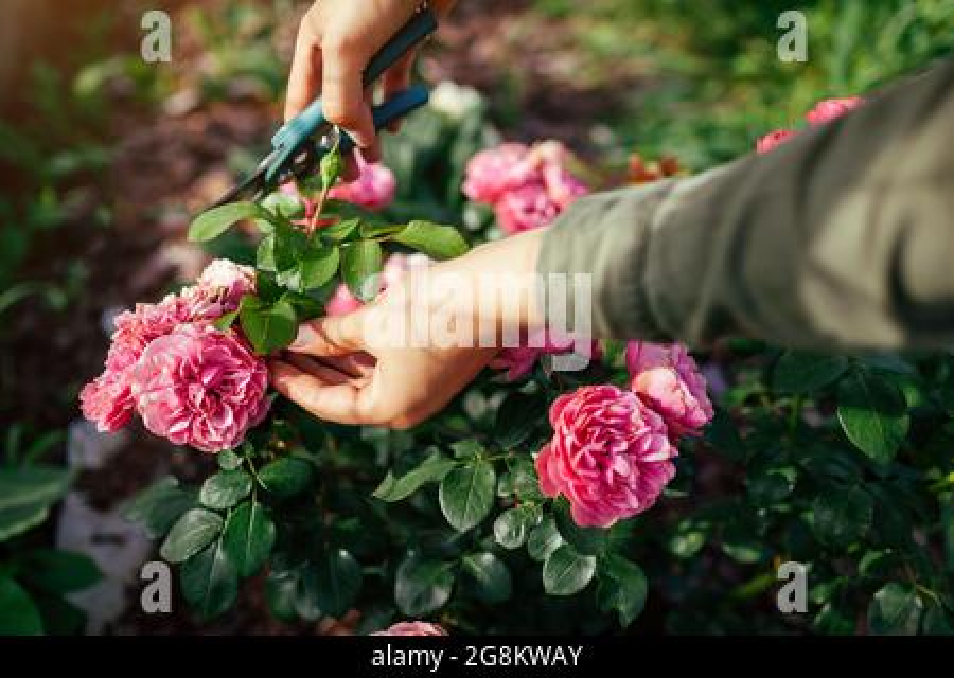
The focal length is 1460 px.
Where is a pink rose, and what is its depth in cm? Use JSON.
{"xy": [605, 454], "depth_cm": 80.1}
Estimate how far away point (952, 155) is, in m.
0.641
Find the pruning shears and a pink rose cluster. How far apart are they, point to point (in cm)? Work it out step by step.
Pruning shears: at (321, 132), depth ≈ 92.6 cm
Pink rose cluster: at (183, 367), depth ≈ 80.3 cm
Offset across the image ≈ 16.0 cm
Depth offset = 92.6 − 80.3 = 12.3 cm
Straight-line distance = √(offset across the image² + depth offset²) = √(16.0² + 12.3²) = 20.2 cm
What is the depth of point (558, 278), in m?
0.749
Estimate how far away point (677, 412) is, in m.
0.824
